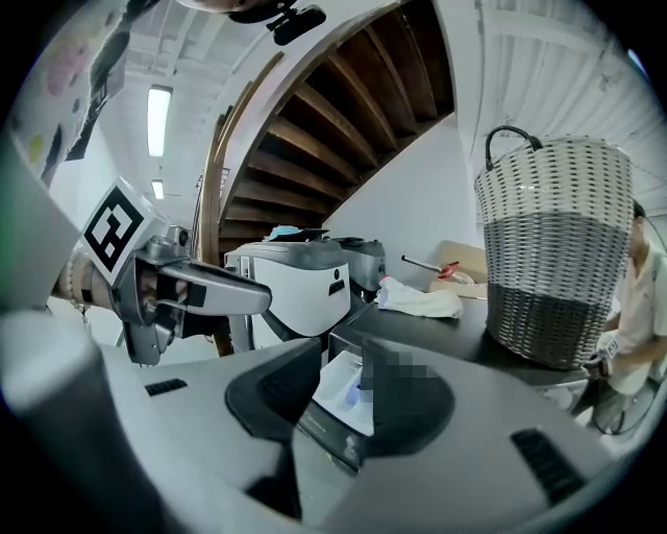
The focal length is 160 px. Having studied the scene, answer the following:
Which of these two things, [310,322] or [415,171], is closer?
[310,322]

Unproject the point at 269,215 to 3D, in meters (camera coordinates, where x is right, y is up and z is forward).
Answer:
(-0.719, 0.510, 1.540)

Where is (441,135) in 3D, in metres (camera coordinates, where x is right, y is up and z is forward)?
(1.077, 1.337, 1.175)

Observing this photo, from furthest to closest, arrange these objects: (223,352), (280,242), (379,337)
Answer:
(223,352) > (280,242) > (379,337)

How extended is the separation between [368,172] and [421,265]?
4.138ft

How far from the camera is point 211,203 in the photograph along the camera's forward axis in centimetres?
107.4

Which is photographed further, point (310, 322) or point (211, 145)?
point (211, 145)

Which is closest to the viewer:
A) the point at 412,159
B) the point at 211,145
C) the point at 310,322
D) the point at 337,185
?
the point at 310,322

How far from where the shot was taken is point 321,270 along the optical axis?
2.203ft

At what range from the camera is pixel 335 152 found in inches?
50.80

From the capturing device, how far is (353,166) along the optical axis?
1.553 meters

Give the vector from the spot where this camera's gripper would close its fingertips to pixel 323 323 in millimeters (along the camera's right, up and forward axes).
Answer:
(-57, -221, 579)

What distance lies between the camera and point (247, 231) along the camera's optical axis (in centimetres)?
153.8

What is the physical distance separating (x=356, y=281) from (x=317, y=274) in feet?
2.180

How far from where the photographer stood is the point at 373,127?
1096 millimetres

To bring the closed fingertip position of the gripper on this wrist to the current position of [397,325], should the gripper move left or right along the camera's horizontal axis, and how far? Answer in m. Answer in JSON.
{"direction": "right", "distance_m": 0.170}

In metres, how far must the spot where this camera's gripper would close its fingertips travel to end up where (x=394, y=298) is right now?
0.466

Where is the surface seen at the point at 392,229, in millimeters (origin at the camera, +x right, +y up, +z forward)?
(590, 364, 1621)

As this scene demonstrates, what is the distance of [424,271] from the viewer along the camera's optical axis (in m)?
1.512

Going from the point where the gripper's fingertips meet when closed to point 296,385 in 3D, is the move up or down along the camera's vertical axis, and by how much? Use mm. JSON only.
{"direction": "down", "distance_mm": 20}

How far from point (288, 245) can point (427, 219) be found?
4.630 ft

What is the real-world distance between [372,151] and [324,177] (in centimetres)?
57.1

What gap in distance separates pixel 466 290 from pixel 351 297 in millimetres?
754

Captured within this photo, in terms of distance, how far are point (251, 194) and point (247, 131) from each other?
493 millimetres

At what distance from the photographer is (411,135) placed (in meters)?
1.282

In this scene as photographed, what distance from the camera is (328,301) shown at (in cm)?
71.2

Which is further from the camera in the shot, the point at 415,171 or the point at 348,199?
the point at 348,199
